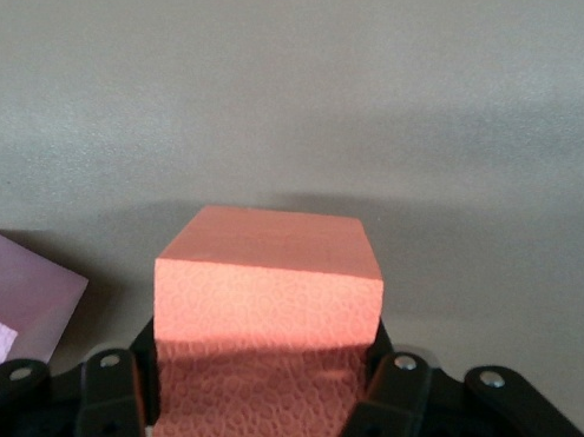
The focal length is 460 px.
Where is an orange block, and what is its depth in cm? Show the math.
Position in the image: (269, 295)
Endpoints: (155, 321), (378, 321)
Span in the image = 378 - 155 = 223 px
True span ≈ 5.9 cm
Distance = focal length · true span / span in the image = 460 · 5.9 / 223 = 12.2 cm
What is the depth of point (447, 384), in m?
0.12
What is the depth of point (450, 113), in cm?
23.4
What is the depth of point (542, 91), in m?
0.23
